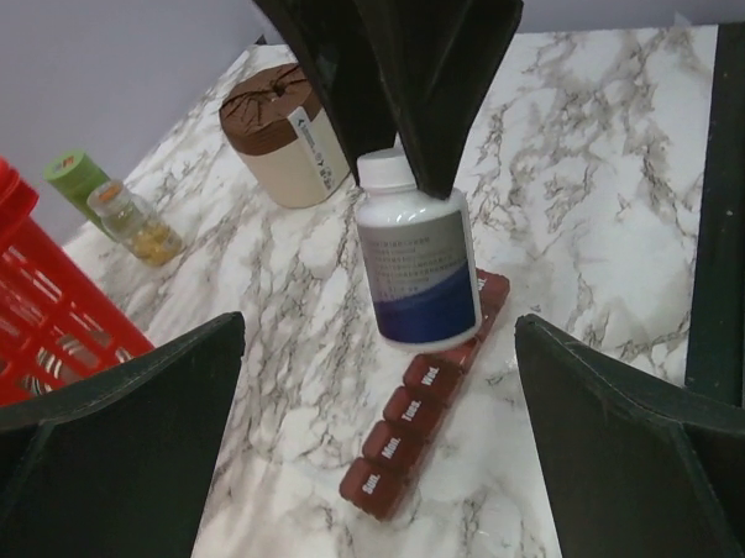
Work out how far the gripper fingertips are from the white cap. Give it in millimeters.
74 mm

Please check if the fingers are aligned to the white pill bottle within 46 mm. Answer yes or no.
yes

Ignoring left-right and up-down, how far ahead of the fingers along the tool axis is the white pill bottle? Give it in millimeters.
53 mm

